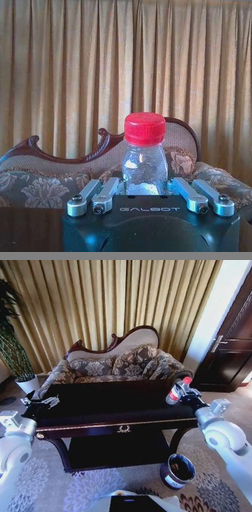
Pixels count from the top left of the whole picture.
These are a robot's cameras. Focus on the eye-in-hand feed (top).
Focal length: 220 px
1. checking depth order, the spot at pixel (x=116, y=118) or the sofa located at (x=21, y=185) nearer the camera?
Closer: the sofa located at (x=21, y=185)
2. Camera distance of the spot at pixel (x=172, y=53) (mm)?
The camera is 2365 millimetres from the spot at pixel (x=172, y=53).
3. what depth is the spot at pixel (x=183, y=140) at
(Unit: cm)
Roughly 175.5 centimetres.
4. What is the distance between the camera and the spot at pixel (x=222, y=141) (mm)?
I'd say 2403 millimetres.
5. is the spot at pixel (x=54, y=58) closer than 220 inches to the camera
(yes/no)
yes
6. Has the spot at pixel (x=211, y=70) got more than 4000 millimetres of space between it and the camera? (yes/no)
no
